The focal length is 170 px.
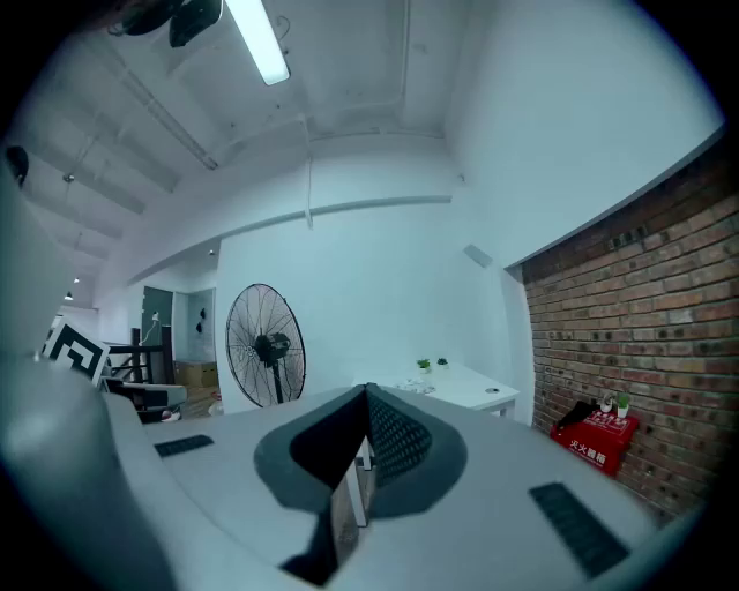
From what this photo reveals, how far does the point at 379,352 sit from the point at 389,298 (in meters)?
0.38

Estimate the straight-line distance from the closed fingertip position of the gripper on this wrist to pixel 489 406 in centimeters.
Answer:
75.2

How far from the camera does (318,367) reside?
1165mm

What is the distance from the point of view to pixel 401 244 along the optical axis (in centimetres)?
126.7

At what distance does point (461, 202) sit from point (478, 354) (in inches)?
45.75

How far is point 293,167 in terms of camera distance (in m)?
1.39

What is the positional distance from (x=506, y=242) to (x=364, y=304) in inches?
41.79

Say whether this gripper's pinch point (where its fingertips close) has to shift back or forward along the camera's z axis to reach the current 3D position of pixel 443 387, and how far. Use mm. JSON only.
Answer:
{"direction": "forward", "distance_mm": 696}

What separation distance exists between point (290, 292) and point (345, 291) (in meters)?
0.43

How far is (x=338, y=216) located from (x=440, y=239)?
2.724 ft

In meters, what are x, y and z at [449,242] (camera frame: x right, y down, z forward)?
(0.632, -0.440, 1.246)

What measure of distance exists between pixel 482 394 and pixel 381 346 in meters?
0.68

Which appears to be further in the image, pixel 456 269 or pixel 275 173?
pixel 275 173

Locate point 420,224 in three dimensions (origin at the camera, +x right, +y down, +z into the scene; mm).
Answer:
(416, -594, 1283)

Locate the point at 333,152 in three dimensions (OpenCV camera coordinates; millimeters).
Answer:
(-340, -1430, 1388)

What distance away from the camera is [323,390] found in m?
1.14

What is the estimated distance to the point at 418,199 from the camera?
1279 mm

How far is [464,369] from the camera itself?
1002 millimetres

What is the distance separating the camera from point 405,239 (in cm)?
127.1

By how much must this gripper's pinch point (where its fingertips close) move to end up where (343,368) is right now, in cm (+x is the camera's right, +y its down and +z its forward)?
(-16.3, 42.5, 104.8)

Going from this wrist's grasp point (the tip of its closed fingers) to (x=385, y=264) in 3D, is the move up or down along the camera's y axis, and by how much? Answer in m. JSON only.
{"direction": "up", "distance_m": 0.306}

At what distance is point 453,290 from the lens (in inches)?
46.86

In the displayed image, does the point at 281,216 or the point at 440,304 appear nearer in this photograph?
the point at 440,304

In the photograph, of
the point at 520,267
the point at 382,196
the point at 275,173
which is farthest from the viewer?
the point at 275,173

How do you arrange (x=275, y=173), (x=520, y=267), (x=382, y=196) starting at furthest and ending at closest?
(x=275, y=173) → (x=382, y=196) → (x=520, y=267)

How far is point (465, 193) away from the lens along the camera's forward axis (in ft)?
3.80
